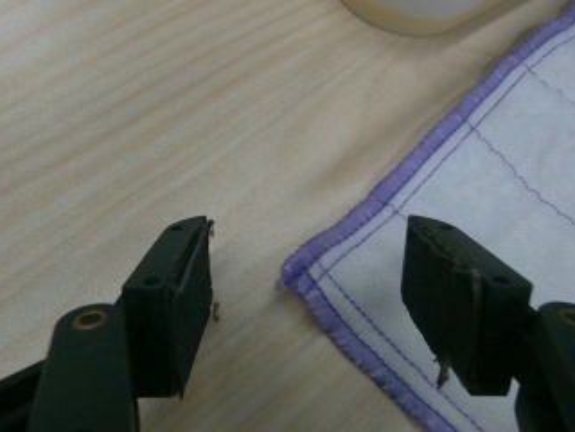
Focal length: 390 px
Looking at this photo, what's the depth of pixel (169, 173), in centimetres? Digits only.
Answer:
12.5
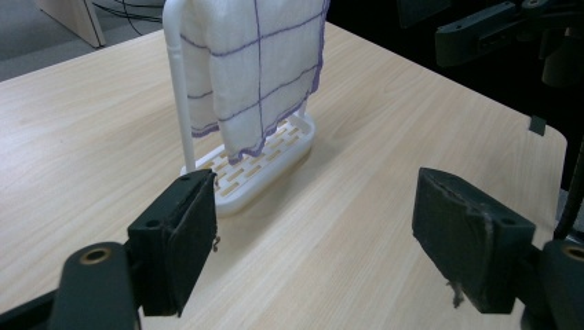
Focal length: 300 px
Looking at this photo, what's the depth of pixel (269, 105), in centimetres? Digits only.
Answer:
22.7
